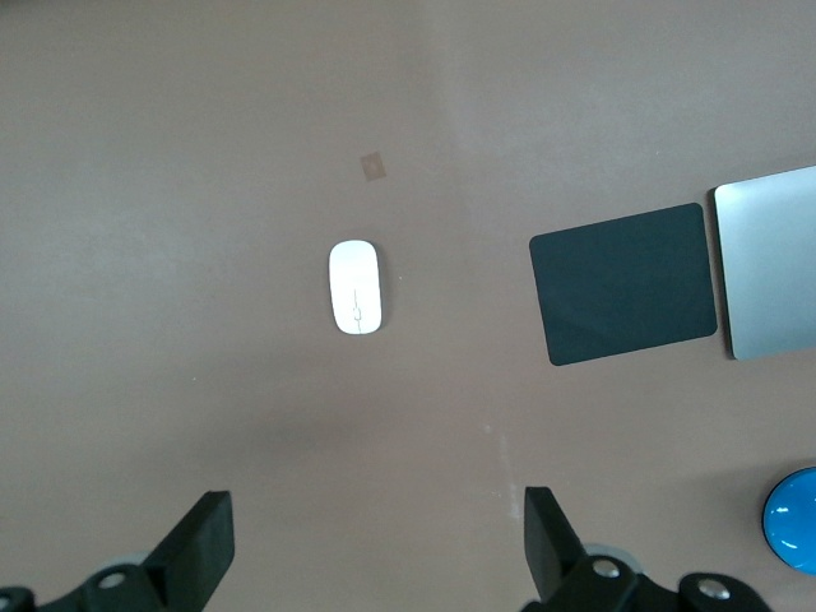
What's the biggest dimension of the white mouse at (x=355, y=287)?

About 11.4 cm.

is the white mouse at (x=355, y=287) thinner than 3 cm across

No.

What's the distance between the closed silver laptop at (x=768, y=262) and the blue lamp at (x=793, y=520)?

About 32.3 cm.

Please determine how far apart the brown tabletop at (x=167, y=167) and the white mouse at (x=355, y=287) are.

About 26.9 cm.

